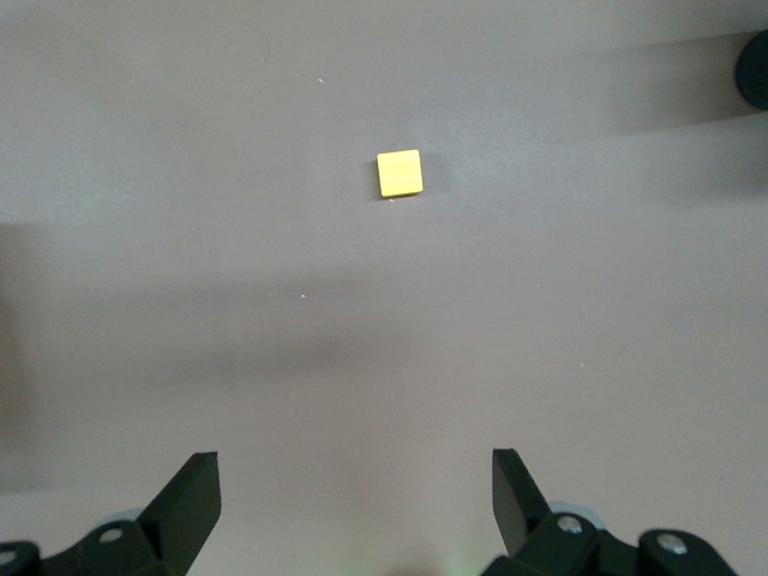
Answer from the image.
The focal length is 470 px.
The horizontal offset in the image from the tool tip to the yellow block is 2.9 cm to the right.
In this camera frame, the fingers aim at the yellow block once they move up.
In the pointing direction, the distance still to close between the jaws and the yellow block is 40.7 cm.
